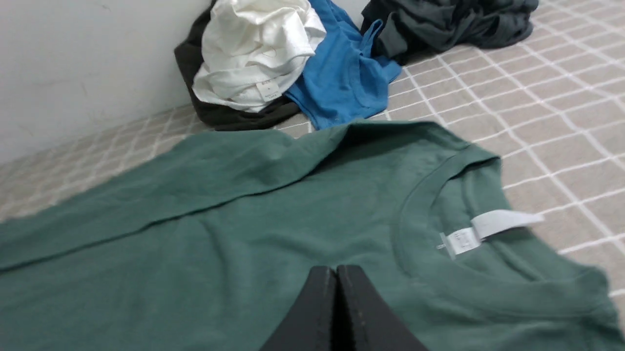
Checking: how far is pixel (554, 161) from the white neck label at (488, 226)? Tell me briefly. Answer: Approximately 9.7 cm.
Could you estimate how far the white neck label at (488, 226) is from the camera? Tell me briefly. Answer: It's roughly 33.0 cm from the lens.
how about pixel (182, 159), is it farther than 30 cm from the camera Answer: Yes
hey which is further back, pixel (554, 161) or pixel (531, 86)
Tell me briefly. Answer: Farther: pixel (531, 86)
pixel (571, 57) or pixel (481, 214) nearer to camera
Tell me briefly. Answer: Pixel (481, 214), by the look of it.
